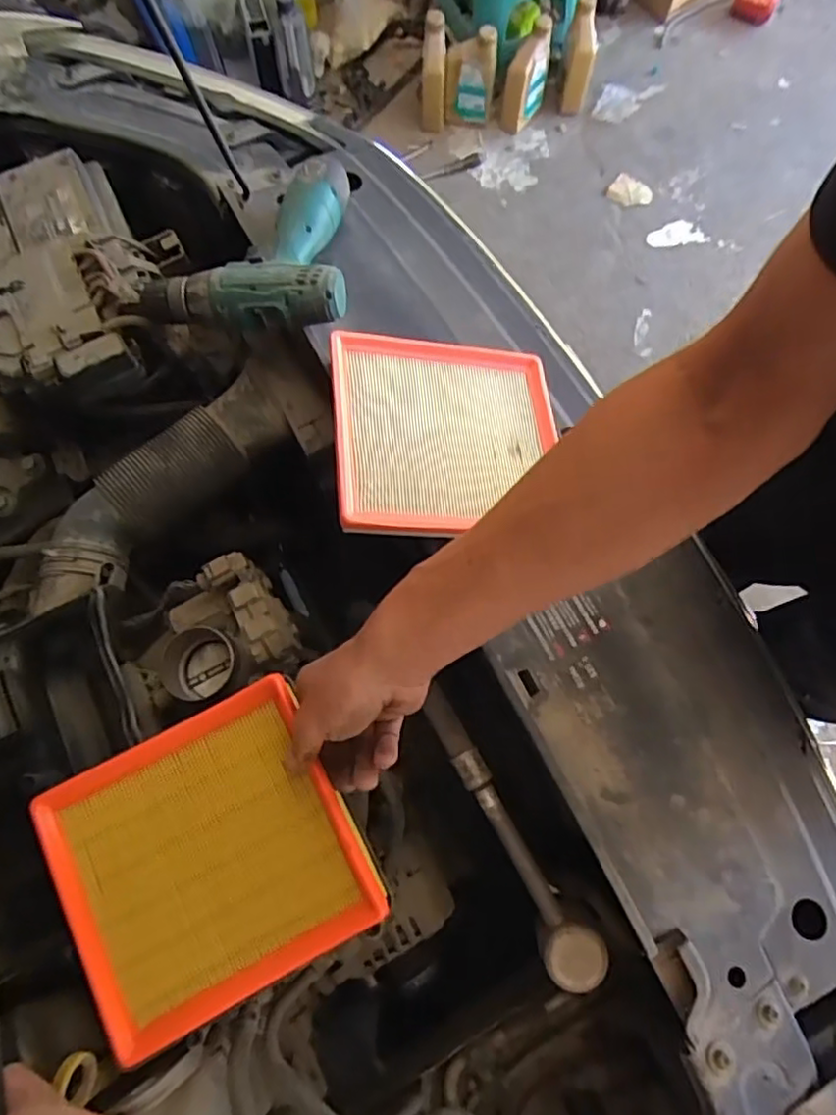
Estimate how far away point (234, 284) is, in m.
0.584
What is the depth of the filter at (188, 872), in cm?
47.7
